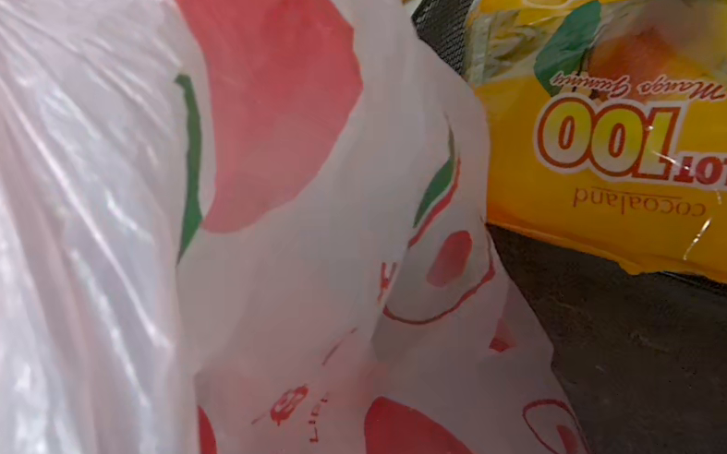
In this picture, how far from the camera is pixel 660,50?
29.1 cm

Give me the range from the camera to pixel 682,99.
28.2 cm

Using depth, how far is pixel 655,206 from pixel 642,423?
8.4 cm

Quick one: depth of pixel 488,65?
31.4 cm

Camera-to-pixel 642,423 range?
30.6 cm

